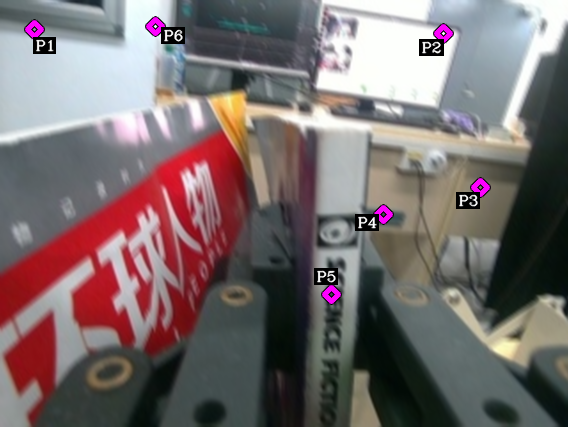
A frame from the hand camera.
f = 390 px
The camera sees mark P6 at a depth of 4.0 feet.
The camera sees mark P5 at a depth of 0.2 feet.
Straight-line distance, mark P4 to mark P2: 2.8 feet.
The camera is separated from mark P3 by 5.4 feet.
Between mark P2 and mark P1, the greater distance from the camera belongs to mark P2.
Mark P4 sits 5.4 feet from the camera.
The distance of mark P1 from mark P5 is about 4.9 feet.
